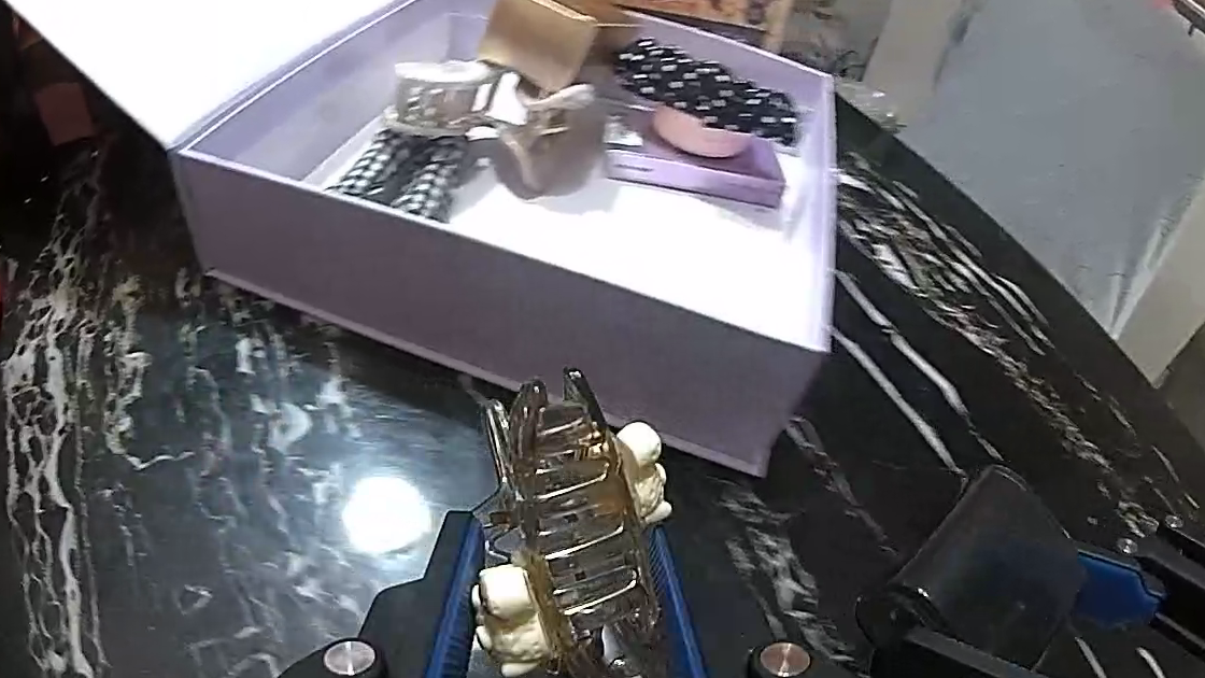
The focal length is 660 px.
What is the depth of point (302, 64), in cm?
24.6
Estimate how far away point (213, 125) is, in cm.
20.8
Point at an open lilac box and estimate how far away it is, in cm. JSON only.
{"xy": [521, 292], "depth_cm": 18.9}
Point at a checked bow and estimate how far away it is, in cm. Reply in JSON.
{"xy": [402, 173], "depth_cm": 26.2}
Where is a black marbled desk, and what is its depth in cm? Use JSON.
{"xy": [155, 453], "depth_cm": 18.6}
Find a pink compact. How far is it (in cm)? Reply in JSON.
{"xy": [698, 130], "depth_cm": 28.6}
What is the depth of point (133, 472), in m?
0.180
